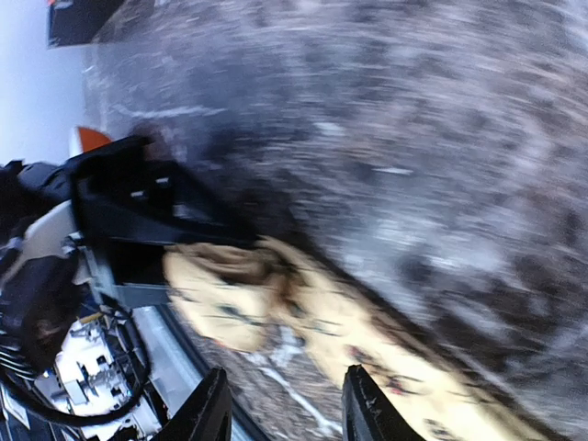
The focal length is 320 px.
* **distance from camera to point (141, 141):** 17.1 cm
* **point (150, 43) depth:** 21.5 cm
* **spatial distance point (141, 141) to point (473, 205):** 17.4 cm
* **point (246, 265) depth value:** 13.3 cm
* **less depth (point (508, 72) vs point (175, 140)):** Point (508, 72)
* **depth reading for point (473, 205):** 8.0 cm
